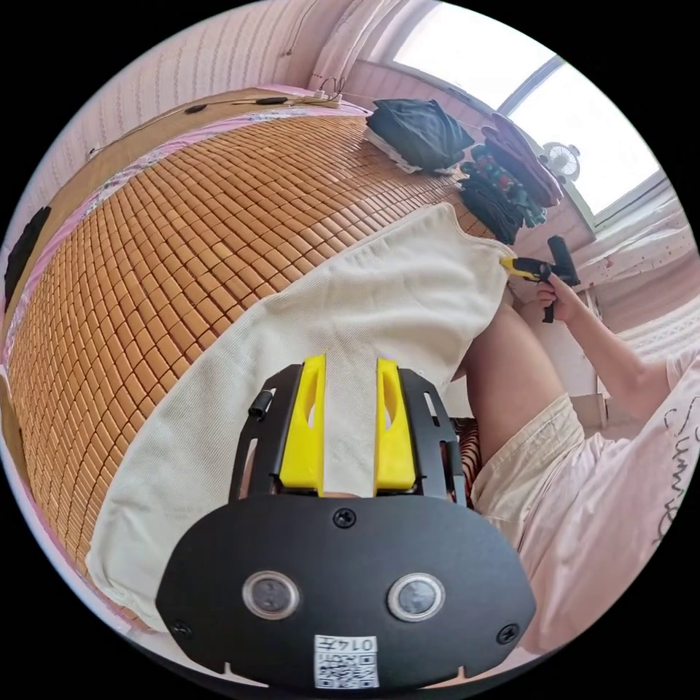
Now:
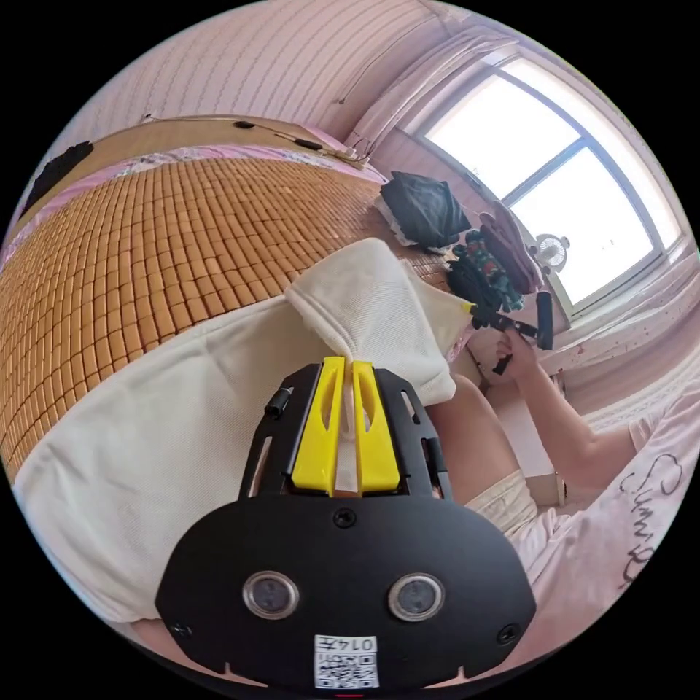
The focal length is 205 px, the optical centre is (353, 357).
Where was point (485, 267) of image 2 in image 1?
[500, 182]
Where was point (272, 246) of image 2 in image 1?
[275, 211]
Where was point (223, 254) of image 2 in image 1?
[228, 235]
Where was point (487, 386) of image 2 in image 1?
[521, 304]
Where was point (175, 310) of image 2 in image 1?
[202, 308]
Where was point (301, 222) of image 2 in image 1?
[295, 177]
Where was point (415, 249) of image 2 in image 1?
[422, 174]
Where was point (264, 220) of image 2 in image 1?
[256, 187]
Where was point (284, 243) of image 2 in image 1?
[286, 203]
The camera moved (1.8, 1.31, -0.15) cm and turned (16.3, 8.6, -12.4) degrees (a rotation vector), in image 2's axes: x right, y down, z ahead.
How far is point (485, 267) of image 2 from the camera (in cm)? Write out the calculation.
In image 1: (500, 182)
Lens distortion: too large to triangulate
Depth by eye ≈ 62.2 cm
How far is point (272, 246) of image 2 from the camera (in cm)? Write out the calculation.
In image 1: (275, 211)
Lens distortion: too large to triangulate
Depth by eye ≈ 34.7 cm
